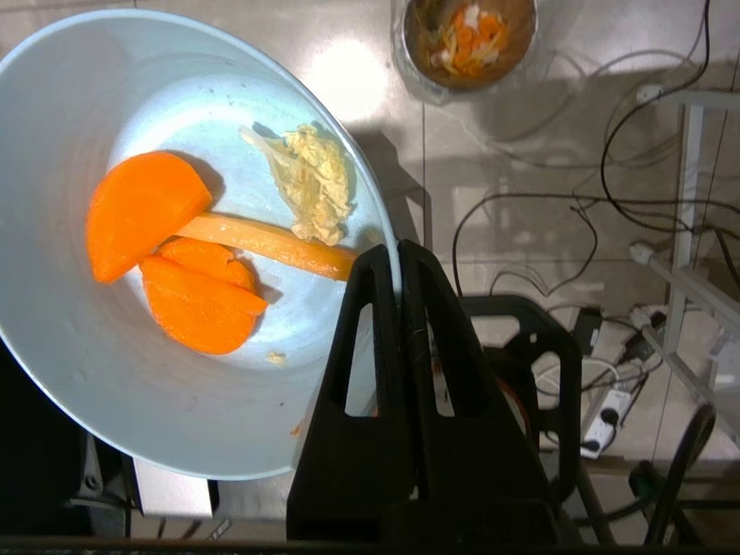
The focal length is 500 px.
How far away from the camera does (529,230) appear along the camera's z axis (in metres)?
1.16

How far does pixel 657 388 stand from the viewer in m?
1.30

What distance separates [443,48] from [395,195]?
31.6 centimetres

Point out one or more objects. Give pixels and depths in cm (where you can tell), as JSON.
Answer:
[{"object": "lined trash bin", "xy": [468, 38], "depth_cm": 96.8}, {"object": "pale blue bowl", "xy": [39, 257]}, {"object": "scraps", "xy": [183, 255]}]

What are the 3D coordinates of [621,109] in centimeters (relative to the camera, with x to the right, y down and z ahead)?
(51.8, -34.6, 103.8)

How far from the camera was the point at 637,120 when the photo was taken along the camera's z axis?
104.3 cm

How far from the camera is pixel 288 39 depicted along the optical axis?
1.04 metres

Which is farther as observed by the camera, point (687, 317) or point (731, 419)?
point (687, 317)

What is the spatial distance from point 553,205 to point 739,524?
1.09 metres

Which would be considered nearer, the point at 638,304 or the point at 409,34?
the point at 409,34

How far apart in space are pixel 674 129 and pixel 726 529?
114.7 centimetres

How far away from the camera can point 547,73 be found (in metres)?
1.03

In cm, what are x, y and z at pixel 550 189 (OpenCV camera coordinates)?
(39.8, -19.5, 111.3)

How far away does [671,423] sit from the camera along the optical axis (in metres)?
1.34

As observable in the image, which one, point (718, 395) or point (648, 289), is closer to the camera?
point (718, 395)

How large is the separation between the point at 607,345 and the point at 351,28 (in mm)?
966

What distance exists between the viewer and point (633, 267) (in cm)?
118.0

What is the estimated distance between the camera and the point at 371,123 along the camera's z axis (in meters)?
1.09
